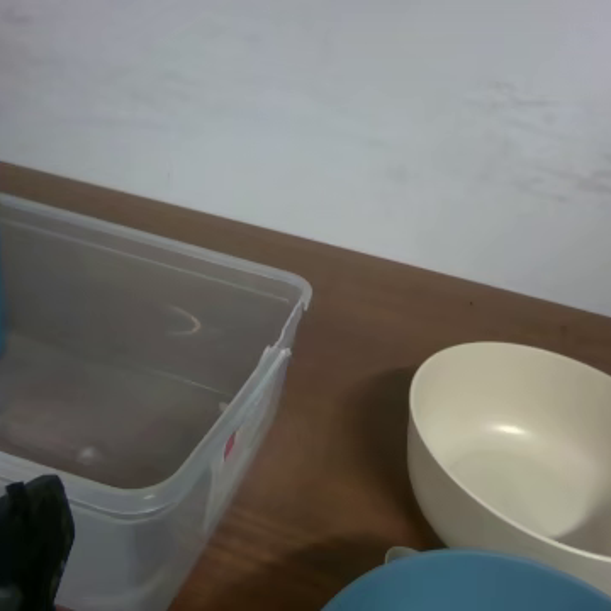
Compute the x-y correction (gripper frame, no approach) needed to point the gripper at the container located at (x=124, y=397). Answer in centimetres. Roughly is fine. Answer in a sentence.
The in-plane displacement from the gripper axis to the container located at (x=124, y=397) amounts to 14 cm left and 13 cm down.
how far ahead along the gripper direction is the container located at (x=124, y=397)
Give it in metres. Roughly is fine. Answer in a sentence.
The along-axis distance from the fingertips to the container located at (x=124, y=397) works out to 0.23 m.
